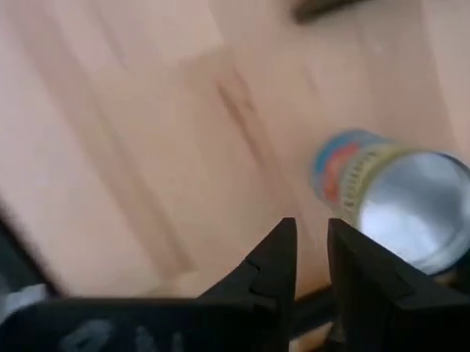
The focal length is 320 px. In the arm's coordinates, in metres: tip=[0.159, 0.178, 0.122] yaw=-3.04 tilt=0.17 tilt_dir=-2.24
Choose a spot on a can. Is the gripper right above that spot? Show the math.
Can: at (401, 191)
Where the gripper would land: (277, 157)
Error right in the picture ≈ 0.054 m
Error up in the picture ≈ -0.001 m
Picture right, in the arm's axes = (cos(yaw), sin(yaw)) = (cos(-3.04), sin(-3.04)) = (-0.995, -0.101)
Picture up, in the arm's axes = (-sin(yaw), cos(yaw)) = (0.101, -0.995)
Move = error right × picture right + error up × picture up = 0.054 × (-0.995, -0.101) + (-0.001) × (0.101, -0.995) = (-0.054, -0.004) m
Target = tip + move = (0.159, 0.178) + (-0.054, -0.004) = (0.105, 0.174) m
Length of the move = √((-0.054)² + (-0.004)²) = 0.054 m
Lined up (within 0.02 m)? 0.054 ≥ 0.02, so no
